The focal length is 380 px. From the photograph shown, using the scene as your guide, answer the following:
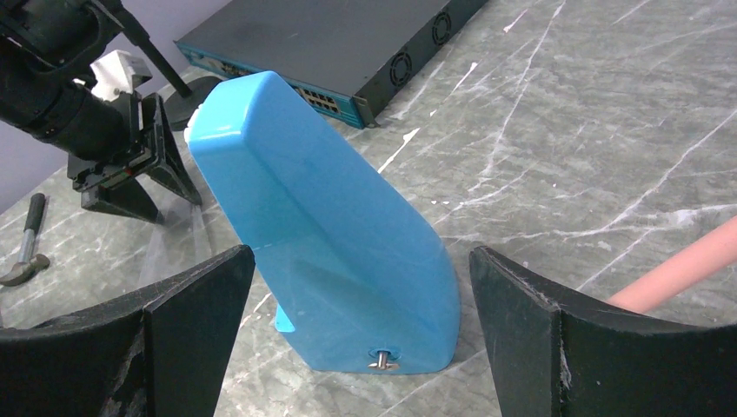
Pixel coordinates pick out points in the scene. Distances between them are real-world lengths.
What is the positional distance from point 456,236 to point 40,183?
671 millimetres

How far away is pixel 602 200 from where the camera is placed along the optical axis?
0.923 feet

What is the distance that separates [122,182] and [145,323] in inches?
13.22

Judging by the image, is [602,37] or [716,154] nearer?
[716,154]

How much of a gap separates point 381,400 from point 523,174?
0.686 ft

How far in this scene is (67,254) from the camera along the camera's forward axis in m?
0.452

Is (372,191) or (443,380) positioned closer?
(372,191)

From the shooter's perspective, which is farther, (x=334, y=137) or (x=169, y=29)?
(x=169, y=29)

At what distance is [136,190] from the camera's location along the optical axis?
0.401m

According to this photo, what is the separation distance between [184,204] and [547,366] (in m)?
0.439

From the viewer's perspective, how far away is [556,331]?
0.261 ft

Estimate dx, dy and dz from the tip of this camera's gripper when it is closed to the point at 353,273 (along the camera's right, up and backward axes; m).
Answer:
(-0.004, -0.011, -0.021)

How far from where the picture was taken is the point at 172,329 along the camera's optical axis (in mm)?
91

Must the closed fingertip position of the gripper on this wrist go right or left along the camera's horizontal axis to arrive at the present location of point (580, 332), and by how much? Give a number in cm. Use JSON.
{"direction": "right", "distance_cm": 4.4}

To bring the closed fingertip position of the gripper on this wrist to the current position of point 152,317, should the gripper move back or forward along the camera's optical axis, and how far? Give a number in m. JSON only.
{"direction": "back", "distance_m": 0.066}

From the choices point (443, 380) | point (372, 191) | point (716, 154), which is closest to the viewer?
point (372, 191)

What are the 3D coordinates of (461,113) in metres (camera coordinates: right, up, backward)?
(0.088, 0.095, -0.384)

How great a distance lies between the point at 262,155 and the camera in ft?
0.424

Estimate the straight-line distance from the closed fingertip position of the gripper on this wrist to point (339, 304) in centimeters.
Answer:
5.2

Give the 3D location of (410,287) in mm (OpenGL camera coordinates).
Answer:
(19, -43, -198)

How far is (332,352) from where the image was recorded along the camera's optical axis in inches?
9.24

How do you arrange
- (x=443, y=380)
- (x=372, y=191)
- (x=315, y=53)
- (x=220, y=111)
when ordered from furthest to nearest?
(x=315, y=53)
(x=443, y=380)
(x=372, y=191)
(x=220, y=111)

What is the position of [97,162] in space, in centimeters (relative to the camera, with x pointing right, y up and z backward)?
(-25.6, 4.1, -34.5)

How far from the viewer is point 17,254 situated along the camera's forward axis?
0.485 m

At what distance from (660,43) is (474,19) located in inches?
8.22

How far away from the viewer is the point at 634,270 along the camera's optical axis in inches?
9.68

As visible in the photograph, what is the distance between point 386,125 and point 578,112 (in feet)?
0.608
